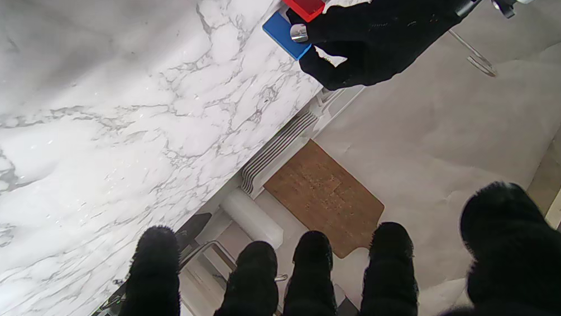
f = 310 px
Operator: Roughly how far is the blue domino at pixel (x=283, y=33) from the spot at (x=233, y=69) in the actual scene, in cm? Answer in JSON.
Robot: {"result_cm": 6.0}
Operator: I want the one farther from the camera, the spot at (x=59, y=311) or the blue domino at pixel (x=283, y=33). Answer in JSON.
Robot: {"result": "spot at (x=59, y=311)"}
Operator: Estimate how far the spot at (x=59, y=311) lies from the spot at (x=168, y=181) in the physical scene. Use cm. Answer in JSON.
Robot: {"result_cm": 22.9}
